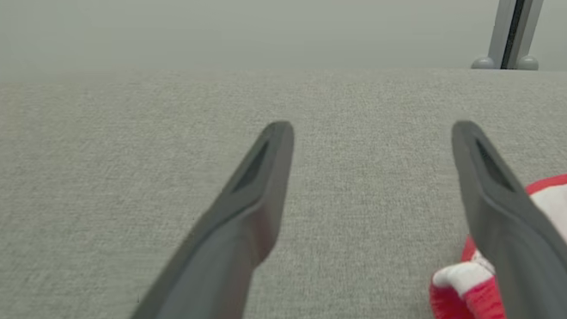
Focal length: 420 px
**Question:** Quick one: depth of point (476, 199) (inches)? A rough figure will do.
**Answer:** Roughly 3 inches from the viewpoint.

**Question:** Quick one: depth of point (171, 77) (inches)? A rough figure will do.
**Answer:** Roughly 16 inches from the viewpoint.

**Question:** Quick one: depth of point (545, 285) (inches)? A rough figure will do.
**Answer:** Roughly 2 inches from the viewpoint.

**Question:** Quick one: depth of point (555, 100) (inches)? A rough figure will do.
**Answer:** Roughly 13 inches from the viewpoint.

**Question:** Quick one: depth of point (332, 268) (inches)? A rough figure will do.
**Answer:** Roughly 8 inches from the viewpoint.

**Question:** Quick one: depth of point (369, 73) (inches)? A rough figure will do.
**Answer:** Roughly 15 inches from the viewpoint.

